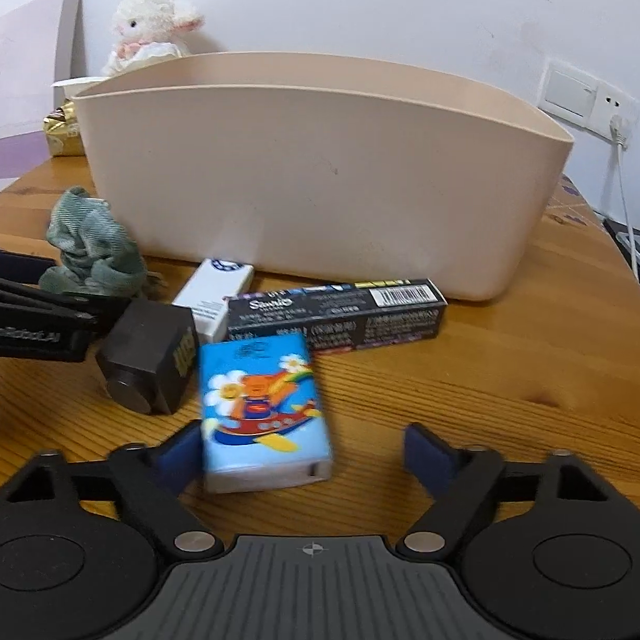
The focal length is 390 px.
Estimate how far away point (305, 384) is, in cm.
15.9
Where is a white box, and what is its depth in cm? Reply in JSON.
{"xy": [213, 299], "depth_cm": 20.3}
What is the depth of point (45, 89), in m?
0.468
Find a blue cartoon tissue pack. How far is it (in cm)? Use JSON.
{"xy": [257, 416], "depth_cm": 14.7}
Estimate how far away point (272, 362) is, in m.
0.166
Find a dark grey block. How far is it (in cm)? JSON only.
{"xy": [151, 356], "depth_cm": 15.2}
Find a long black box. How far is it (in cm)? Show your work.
Pixel: (341, 312)
Edge pixels: (333, 284), (337, 351)
Size in the image = sqrt((337 - 333)^2 + (351 - 284)^2) = 67 px
Real size: about 3.4 cm
Distance from the camera = focal length * real size / size in the image = 390 * 3.4 / 67 = 19.8 cm
